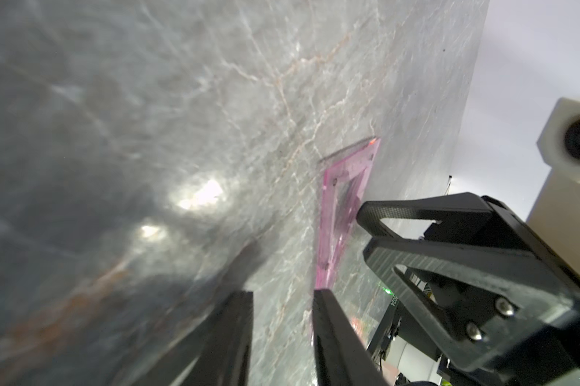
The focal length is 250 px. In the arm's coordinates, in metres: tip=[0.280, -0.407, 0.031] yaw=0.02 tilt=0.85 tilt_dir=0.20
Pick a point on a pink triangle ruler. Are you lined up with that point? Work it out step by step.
Pink triangle ruler: at (347, 175)
Spot straight below the gripper: (257, 286)
Gap right in the image ≈ 0.068 m
Gap up in the image ≈ 0.028 m
Image right, in the arm's axes = (cos(yaw), sin(yaw)) = (cos(0.02), sin(0.02)) = (1.000, 0.020)
Image up, in the arm's axes = (-sin(yaw), cos(yaw)) = (-0.020, 1.000)
Move = gap right × image right + gap up × image up = 0.068 × (1.000, 0.020) + 0.028 × (-0.020, 1.000) = (0.067, 0.029) m
Target = tip + move = (0.280, -0.407) + (0.067, 0.029) = (0.347, -0.378) m
Length of the move = √(0.067² + 0.029²) = 0.073 m
Lined up (within 0.02 m)? 0.073 ≥ 0.02, so no
